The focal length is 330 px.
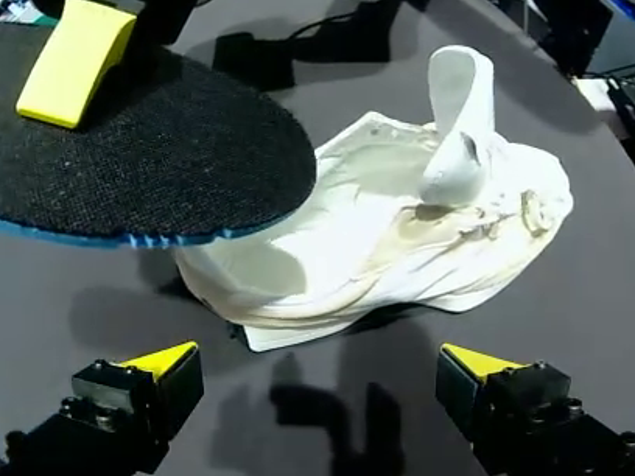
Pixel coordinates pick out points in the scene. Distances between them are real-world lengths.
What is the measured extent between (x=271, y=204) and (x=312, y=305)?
0.08m

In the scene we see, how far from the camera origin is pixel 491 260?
18.7 cm

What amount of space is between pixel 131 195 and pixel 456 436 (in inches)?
9.50

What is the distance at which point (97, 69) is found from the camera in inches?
2.64

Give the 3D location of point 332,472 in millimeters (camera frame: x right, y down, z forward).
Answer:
(8, 166, 190)

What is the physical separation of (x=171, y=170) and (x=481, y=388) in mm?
102

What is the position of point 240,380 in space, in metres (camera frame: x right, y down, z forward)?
(-0.058, 0.105, 0.223)

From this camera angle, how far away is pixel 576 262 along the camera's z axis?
22.7 centimetres

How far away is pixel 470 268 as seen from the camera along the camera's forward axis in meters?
0.18

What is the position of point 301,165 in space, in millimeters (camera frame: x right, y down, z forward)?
(-6, -24, 108)

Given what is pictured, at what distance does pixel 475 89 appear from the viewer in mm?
99

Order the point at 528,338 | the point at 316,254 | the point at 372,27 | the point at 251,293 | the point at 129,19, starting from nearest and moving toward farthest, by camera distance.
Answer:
the point at 129,19
the point at 251,293
the point at 316,254
the point at 528,338
the point at 372,27

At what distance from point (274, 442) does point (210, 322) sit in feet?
0.34

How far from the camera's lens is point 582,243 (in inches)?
9.15

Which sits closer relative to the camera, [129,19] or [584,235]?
[129,19]

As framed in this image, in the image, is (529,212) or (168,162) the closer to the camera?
(168,162)

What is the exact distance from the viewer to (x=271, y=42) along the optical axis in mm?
381

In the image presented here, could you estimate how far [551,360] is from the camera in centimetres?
19.9

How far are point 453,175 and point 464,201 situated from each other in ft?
0.12

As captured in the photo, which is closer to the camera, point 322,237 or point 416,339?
point 322,237

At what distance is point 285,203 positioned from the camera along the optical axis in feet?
0.32

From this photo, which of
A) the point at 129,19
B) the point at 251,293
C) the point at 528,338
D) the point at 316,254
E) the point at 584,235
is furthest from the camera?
the point at 584,235

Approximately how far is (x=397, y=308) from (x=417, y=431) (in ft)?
0.31
